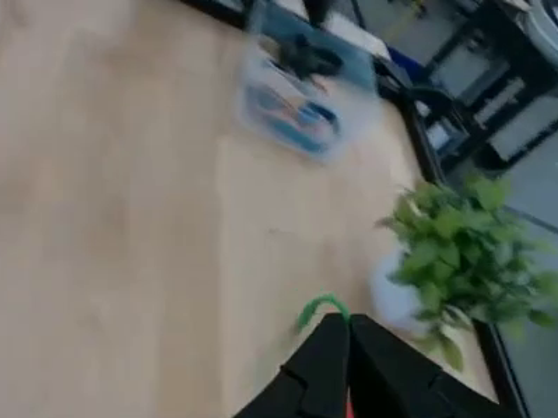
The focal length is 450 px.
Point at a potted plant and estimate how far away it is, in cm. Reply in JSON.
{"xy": [460, 277], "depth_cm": 35.2}
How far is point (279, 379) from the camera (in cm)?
7.2
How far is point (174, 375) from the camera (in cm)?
29.3
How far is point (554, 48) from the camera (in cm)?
153.6
